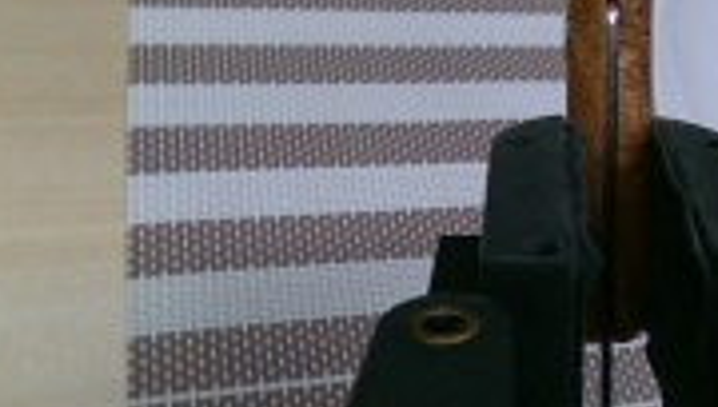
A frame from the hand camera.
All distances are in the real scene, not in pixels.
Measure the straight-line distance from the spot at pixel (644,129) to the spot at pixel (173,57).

12.5 cm.

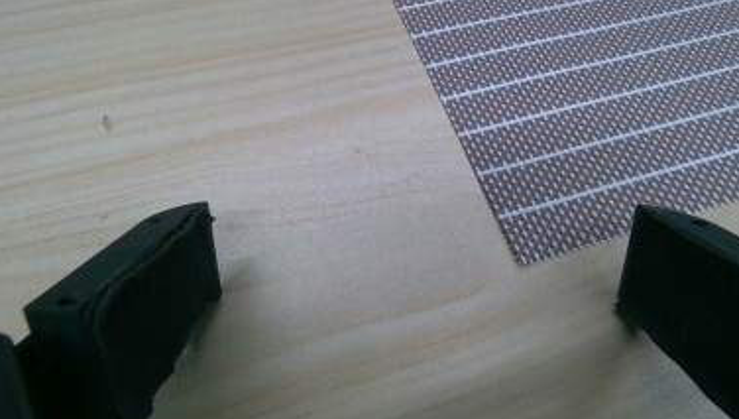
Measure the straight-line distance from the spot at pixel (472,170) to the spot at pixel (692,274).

5.3 cm.

